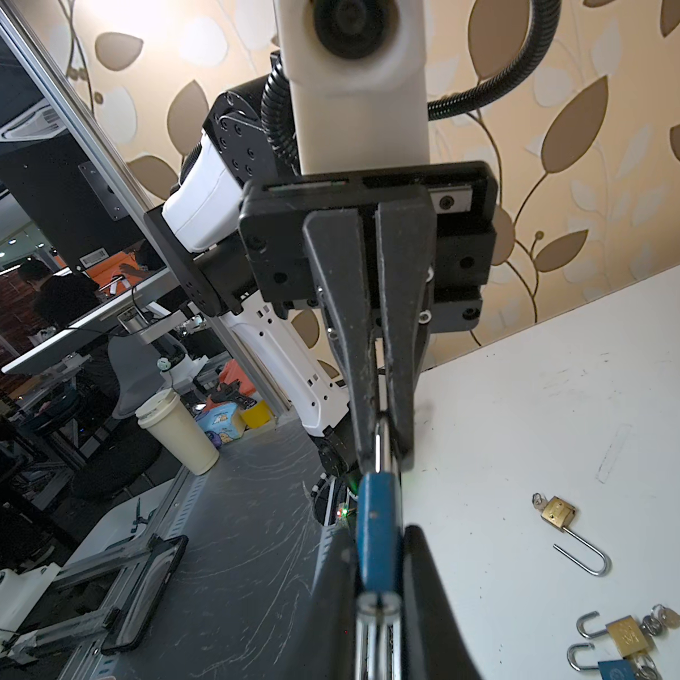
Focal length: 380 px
Query: How much left-right adjustment before the fingers are lined up with the small silver key at (662, 612) (mm)? Reply in plain English.
Result: The left/right gap between the gripper fingers and the small silver key at (662, 612) measures 250 mm right.
Query: How much left-right adjustment before the fingers are lined up with the padlock at (624, 629) (mm)? Reply in plain English.
Result: The left/right gap between the gripper fingers and the padlock at (624, 629) measures 214 mm right.
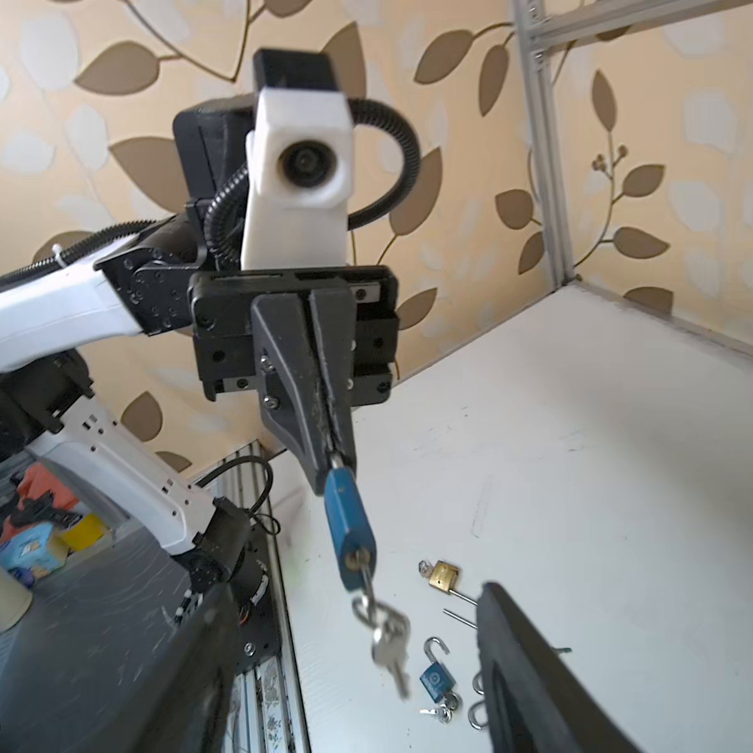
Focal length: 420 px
Query: How much left-right adjustment before the fingers are lined up with the blue padlock (mm)? Reply in plain English.
Result: The left/right gap between the gripper fingers and the blue padlock measures 81 mm right.
